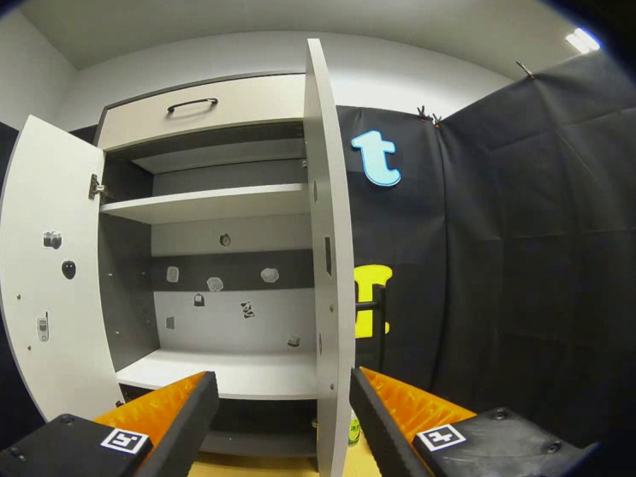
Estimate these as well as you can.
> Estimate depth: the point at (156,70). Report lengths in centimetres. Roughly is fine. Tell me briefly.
The point at (156,70) appears at a camera distance of 65 centimetres.
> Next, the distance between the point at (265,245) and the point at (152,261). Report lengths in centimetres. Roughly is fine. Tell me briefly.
A string stretched from the point at (265,245) to the point at (152,261) would measure 17 centimetres.
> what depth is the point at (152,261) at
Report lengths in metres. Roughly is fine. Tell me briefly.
Looking through the camera, the point at (152,261) is about 0.35 metres away.
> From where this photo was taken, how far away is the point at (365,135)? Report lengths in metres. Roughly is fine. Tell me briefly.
Along the camera's viewing axis, the point at (365,135) is 0.53 metres out.
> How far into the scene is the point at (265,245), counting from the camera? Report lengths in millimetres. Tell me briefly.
Along the camera's viewing axis, the point at (265,245) is 371 millimetres out.
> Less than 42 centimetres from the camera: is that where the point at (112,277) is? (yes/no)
Yes
